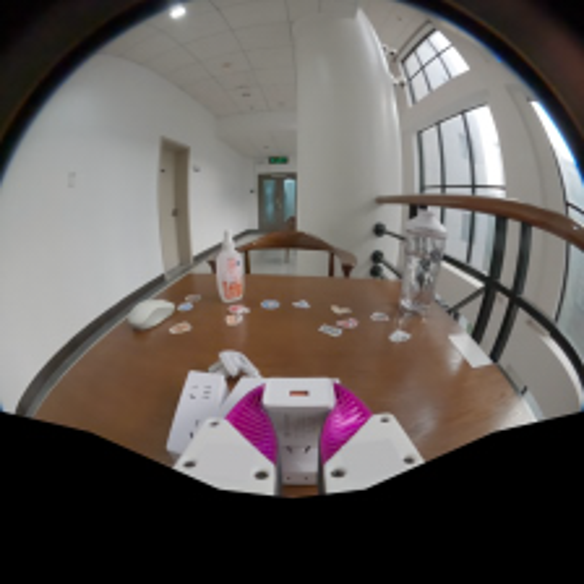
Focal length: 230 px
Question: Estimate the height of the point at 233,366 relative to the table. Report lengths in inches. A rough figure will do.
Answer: 1

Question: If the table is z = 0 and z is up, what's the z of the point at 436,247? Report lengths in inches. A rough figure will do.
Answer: 6

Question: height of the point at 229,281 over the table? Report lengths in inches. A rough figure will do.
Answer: 2

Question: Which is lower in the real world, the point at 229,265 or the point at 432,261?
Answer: point at 229,265

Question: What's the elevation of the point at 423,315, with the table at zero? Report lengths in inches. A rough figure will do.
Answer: 0

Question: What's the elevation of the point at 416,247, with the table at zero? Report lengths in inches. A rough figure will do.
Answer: 5

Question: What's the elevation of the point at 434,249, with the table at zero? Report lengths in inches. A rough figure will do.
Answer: 6

